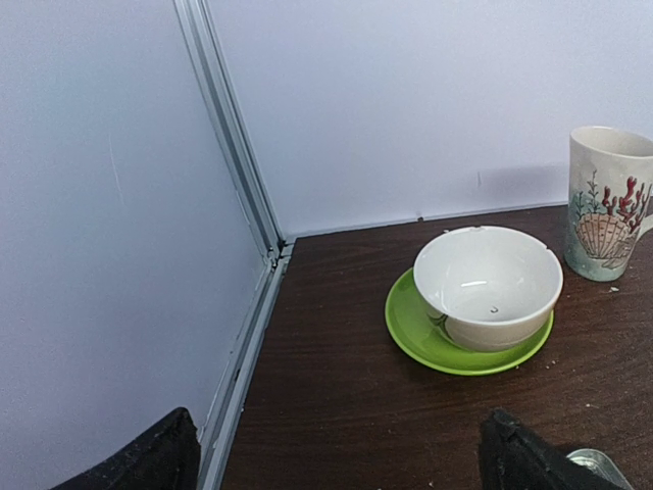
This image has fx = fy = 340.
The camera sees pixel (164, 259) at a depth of 291mm.
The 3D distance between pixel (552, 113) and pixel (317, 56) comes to 320mm.
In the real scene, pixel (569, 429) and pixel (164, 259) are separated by 361mm, point to point.
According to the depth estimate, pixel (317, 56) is 378mm from the camera.
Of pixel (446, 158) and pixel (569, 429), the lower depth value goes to pixel (569, 429).
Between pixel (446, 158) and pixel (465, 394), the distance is 313mm.
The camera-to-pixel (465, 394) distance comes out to 233mm.
